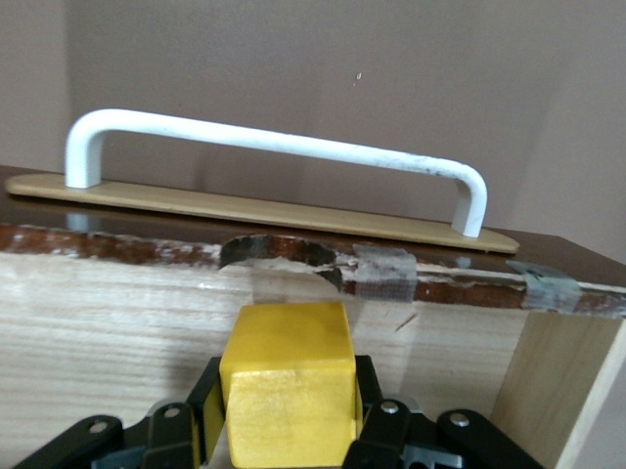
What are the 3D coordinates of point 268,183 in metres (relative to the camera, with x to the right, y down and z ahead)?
(-0.036, -0.041, 0.293)

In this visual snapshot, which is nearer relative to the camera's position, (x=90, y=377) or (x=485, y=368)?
(x=90, y=377)

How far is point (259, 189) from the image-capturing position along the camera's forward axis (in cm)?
29.4

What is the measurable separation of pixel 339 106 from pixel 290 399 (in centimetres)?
21.0

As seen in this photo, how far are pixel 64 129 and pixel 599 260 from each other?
331 millimetres

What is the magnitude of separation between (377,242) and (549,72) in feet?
0.808

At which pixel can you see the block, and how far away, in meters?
[290, 375], 0.136 meters

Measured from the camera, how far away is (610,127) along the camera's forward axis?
305 mm

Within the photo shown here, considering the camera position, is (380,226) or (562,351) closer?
(380,226)

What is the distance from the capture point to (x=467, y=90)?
0.926ft

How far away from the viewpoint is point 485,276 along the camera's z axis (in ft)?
0.419

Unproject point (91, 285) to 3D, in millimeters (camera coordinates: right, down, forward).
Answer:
(-108, 24, 181)

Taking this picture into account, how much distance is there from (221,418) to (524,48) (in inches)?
12.22

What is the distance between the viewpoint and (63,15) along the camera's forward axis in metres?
0.240

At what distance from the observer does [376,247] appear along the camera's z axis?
13.2 centimetres

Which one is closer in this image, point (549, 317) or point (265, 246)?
point (265, 246)

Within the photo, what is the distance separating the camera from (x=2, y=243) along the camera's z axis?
0.341 feet

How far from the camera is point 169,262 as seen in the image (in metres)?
0.113
